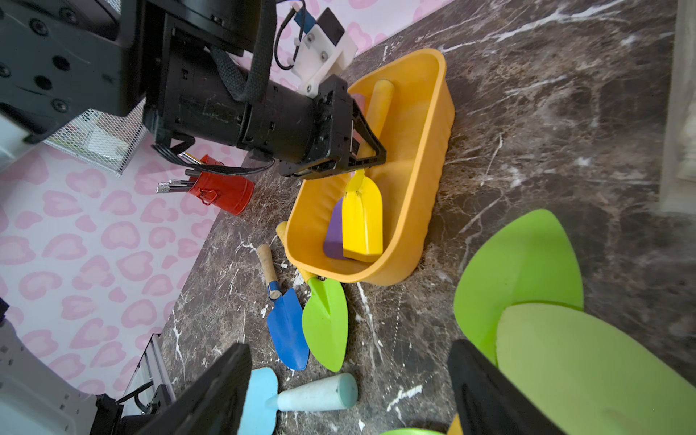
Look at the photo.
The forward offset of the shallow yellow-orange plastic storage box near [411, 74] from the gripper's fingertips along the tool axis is 10.3 inches.
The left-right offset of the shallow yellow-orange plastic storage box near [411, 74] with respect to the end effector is 3.0 inches right.
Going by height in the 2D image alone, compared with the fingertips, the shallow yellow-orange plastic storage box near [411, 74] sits higher.
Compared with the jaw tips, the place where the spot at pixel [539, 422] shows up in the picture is lower.
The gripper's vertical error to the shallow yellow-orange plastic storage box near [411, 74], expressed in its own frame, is 4.0 inches up.
